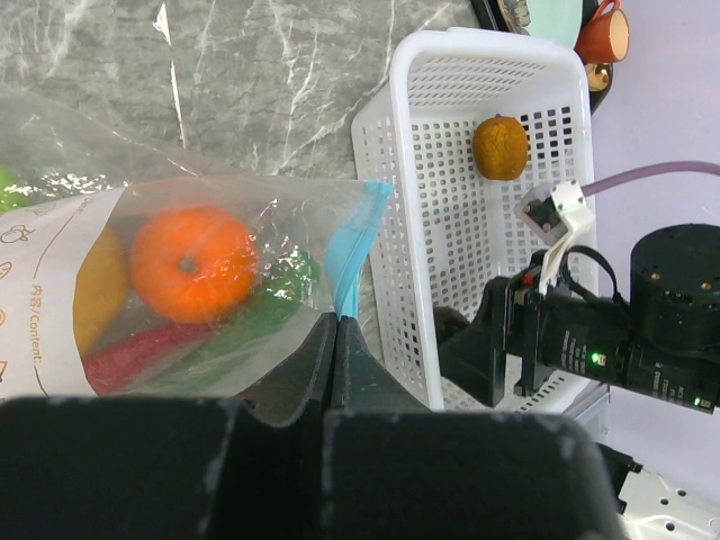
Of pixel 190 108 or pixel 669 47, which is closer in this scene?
pixel 190 108

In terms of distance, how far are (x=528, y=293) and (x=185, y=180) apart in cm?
24.9

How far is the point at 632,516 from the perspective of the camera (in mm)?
426

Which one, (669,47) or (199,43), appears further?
(669,47)

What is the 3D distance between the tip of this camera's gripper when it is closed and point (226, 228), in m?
0.159

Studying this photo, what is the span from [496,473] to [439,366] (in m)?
0.338

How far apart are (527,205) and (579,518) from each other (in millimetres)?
311

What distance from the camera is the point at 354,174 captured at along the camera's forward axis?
39.6cm

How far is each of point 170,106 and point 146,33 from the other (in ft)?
0.154

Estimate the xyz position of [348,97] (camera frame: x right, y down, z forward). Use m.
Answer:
(-0.009, -0.154, 0.386)

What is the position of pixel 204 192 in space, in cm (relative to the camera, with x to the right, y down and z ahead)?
(-10.5, -5.4, 29.9)

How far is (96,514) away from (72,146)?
0.983ft

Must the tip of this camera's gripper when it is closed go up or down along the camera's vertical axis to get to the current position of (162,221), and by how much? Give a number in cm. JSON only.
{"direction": "up", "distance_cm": 4.9}

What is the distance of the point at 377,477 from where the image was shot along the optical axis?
0.099 ft

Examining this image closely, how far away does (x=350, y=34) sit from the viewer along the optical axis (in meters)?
0.382

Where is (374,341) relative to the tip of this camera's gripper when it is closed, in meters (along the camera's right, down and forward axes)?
(0.021, 0.048, 0.275)

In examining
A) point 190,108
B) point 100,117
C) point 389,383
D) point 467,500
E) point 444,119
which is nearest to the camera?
point 467,500

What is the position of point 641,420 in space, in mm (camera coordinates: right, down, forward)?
(478, 248, 734)

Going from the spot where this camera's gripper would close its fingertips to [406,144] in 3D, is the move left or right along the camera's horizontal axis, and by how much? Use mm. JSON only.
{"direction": "right", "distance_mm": 38}

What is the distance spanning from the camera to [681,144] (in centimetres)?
60.6

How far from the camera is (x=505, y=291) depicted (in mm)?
307

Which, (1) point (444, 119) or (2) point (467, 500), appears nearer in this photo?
(2) point (467, 500)

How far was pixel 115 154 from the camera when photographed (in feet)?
0.920

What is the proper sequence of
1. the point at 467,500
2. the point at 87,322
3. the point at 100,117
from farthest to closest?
1. the point at 100,117
2. the point at 87,322
3. the point at 467,500

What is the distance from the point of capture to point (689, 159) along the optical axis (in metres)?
0.603

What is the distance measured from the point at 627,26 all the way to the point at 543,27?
5.50 inches

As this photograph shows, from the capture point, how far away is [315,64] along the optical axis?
1.195ft
